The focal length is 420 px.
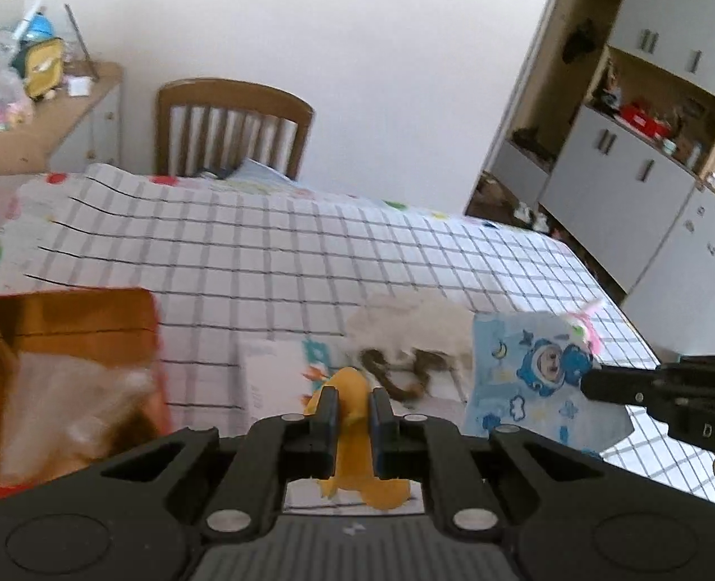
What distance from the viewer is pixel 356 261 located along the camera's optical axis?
55.6 cm

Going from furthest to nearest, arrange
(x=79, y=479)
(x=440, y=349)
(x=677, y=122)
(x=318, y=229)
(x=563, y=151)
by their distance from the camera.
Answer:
(x=563, y=151) > (x=677, y=122) > (x=318, y=229) > (x=440, y=349) > (x=79, y=479)

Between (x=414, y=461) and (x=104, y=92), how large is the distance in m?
1.089

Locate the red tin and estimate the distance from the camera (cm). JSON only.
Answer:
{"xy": [54, 315], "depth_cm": 30.8}

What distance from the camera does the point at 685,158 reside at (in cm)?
169.2

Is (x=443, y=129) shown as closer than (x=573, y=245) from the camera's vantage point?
Yes

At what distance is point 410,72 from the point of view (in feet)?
3.932

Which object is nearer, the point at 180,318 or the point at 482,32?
the point at 180,318

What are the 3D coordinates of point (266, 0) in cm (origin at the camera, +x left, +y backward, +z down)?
(25.0, -94.5, -80.7)

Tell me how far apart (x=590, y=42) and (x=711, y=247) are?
6.063 ft

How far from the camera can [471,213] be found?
2657 mm

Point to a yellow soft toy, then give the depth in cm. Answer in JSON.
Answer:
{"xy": [351, 391], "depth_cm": 13.5}

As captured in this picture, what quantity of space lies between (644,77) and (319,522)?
305.6 cm

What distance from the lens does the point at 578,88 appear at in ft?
8.167

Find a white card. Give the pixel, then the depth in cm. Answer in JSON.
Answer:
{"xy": [273, 378], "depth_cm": 35.1}

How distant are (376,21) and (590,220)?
1.899 meters

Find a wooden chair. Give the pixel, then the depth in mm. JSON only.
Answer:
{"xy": [233, 127], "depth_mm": 1125}

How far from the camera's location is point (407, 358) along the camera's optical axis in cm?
41.1

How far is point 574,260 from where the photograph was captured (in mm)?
773

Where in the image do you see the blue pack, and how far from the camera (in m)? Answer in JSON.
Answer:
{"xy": [531, 371], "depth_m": 0.237}

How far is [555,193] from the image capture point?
2.576 m

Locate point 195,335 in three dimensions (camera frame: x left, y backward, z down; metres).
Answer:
(0.159, -0.390, 0.044)
